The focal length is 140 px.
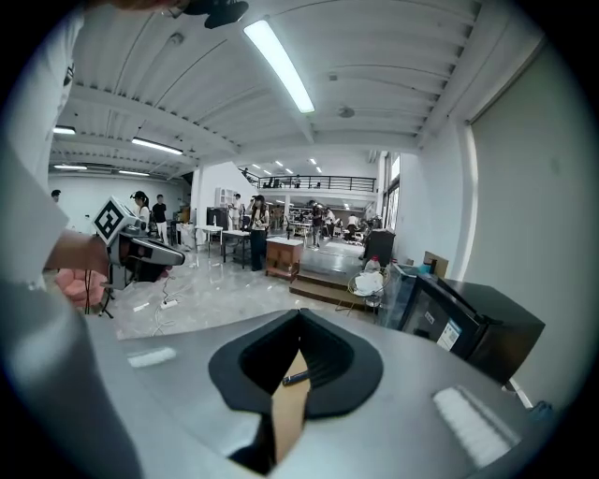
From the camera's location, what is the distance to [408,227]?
2392 mm

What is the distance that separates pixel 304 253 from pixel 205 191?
145.97 inches

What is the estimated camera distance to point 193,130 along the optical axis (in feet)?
6.20

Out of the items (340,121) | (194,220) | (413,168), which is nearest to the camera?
(340,121)

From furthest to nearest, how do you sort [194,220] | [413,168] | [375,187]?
[375,187], [194,220], [413,168]

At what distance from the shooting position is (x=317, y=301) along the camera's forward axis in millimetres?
2099

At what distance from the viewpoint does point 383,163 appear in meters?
4.78

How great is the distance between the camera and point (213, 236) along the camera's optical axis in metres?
3.92

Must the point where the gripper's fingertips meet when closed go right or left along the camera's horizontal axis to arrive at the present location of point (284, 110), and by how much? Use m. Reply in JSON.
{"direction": "left", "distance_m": 0.234}

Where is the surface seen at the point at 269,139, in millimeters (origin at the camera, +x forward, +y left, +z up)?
(2661, 664, 2179)

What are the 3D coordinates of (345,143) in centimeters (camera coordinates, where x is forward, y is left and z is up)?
(219.8, -83.6, 174.4)

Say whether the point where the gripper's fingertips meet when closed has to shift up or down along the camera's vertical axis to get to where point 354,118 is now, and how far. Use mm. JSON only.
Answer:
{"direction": "up", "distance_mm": 1981}

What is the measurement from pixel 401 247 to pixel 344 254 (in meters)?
1.76

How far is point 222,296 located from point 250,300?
1.478 ft

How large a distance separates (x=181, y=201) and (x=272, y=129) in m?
4.83

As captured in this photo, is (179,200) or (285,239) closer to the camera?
(285,239)

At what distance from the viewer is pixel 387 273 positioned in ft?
4.97

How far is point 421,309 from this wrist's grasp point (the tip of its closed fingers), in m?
0.64

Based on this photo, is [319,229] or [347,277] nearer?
[347,277]

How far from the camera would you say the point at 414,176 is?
2.17 m

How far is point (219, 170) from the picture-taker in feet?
13.58

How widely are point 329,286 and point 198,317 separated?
6.653 ft

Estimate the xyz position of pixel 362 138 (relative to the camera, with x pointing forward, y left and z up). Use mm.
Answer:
(2084, -1127, 1807)

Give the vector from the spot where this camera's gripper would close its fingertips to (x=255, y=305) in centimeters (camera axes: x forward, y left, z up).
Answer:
(172.6, 61.9, -87.1)

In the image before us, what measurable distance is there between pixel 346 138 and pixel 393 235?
79.98 inches

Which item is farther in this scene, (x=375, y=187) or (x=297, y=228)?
(x=375, y=187)

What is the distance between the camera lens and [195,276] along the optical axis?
2.31 m
